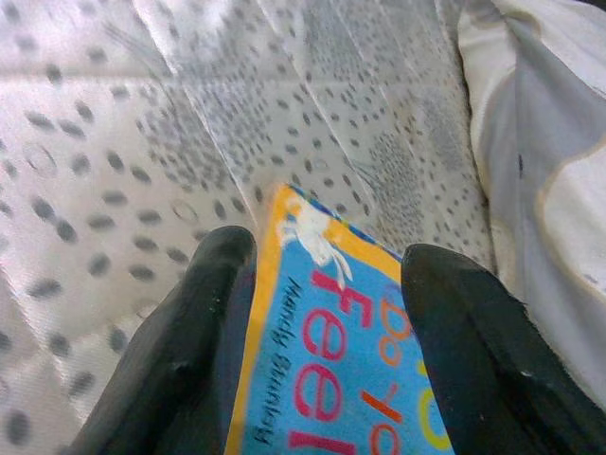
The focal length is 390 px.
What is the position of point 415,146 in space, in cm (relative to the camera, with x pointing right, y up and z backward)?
(9.4, 6.9, -32.9)

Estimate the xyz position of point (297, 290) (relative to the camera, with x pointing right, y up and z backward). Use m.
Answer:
(-0.004, -0.031, -0.187)

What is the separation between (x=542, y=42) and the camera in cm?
37.9

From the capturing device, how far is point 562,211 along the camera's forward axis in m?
0.289

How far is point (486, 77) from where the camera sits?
0.424 m

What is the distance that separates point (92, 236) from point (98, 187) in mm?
21

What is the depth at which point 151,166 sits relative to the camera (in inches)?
6.52

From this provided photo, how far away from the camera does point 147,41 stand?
0.189m

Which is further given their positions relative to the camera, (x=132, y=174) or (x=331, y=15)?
(x=331, y=15)

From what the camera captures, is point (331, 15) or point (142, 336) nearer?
point (142, 336)

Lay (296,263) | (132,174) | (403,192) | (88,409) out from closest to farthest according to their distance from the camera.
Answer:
(88,409), (132,174), (296,263), (403,192)

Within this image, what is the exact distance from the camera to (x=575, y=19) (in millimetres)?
389

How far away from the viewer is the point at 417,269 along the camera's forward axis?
94mm

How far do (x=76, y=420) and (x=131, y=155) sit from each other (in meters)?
0.100

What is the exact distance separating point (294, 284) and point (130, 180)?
0.286ft

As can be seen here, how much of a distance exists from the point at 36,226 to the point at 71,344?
1.66 inches

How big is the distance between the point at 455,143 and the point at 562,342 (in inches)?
8.25

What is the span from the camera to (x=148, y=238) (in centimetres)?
15.3

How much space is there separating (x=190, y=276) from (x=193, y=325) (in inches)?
0.61

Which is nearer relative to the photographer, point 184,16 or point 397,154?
point 184,16

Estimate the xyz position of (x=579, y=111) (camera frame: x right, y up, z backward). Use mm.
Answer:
(231, 98, -324)

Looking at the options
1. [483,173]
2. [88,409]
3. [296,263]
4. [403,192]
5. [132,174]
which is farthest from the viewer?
[483,173]

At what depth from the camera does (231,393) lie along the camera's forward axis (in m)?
0.076
